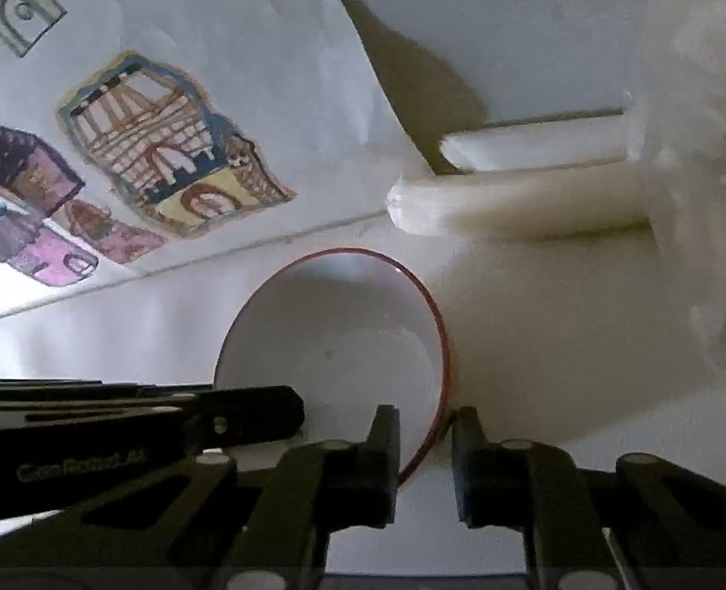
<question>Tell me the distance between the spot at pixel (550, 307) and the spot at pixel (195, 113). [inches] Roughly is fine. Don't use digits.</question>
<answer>six inches</answer>
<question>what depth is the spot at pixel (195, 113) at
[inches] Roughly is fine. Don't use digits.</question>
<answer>eight inches</answer>
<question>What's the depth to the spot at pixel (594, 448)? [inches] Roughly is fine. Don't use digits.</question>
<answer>seven inches</answer>
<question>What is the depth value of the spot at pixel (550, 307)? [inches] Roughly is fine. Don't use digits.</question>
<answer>eight inches</answer>
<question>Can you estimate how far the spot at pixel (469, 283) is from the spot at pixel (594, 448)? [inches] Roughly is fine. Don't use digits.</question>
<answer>three inches</answer>
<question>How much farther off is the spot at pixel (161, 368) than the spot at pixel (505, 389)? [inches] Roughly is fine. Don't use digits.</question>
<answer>four inches</answer>
